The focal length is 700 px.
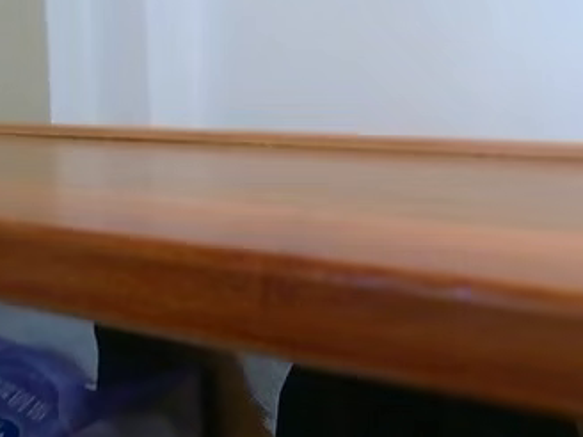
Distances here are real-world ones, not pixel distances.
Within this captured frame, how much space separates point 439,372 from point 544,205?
32 millimetres

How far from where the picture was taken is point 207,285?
0.193ft

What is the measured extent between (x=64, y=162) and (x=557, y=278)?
0.107m

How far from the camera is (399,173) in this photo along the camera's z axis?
0.111 meters

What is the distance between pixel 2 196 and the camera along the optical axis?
8.2cm

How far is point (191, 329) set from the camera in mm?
60

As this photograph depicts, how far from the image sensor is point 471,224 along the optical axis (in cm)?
6.3

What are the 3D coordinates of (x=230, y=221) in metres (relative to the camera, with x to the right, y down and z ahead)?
(-0.005, 0.000, 0.065)

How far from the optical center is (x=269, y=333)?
2.23 inches

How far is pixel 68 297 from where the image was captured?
0.067 m

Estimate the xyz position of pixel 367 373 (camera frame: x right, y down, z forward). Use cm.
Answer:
(0.6, 1.2, 5.4)

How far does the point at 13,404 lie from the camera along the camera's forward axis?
0.245m

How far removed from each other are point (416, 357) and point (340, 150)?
0.326 feet

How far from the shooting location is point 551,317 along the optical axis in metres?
0.047

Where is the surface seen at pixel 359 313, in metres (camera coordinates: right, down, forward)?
(0.005, 0.007, 0.053)
